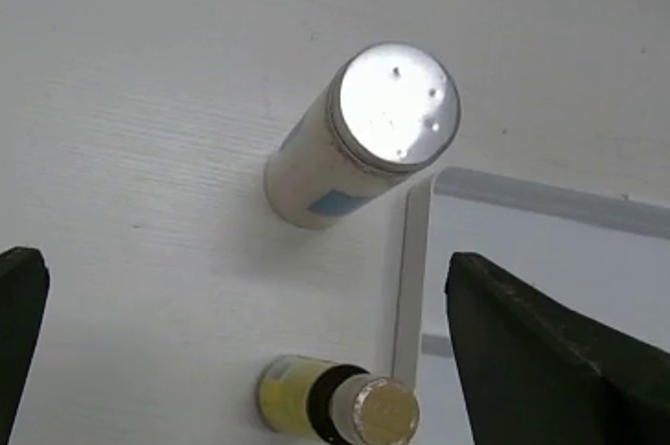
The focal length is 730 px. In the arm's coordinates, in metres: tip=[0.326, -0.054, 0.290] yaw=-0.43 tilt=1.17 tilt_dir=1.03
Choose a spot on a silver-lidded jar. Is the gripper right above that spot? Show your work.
Silver-lidded jar: at (385, 118)
Spot straight below the gripper: (139, 343)
Error right in the image ≈ 0.088 m
Error up in the image ≈ 0.087 m
Image right, in the arm's axes = (cos(yaw), sin(yaw)) = (cos(-0.43), sin(-0.43)) = (0.909, -0.417)
Image up, in the arm's axes = (-sin(yaw), cos(yaw)) = (0.417, 0.909)
Move = error right · image right + error up · image up = 0.088 · (0.909, -0.417) + 0.087 · (0.417, 0.909) = (0.116, 0.042) m
Target = tip + move = (0.326, -0.054) + (0.116, 0.042) = (0.442, -0.012) m
Distance to move = √(0.116² + 0.042²) = 0.123 m
Lined up (within 0.02 m)? 0.123 ≥ 0.02, so no
